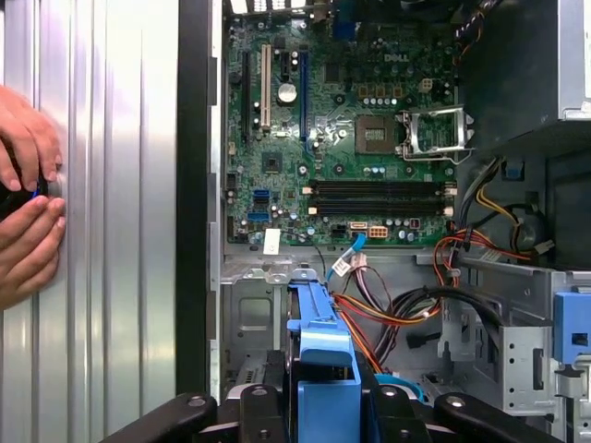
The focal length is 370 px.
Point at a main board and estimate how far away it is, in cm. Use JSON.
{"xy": [317, 168], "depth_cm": 38.9}
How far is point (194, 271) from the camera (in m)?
0.231
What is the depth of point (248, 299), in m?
0.401
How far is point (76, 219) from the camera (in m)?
0.402
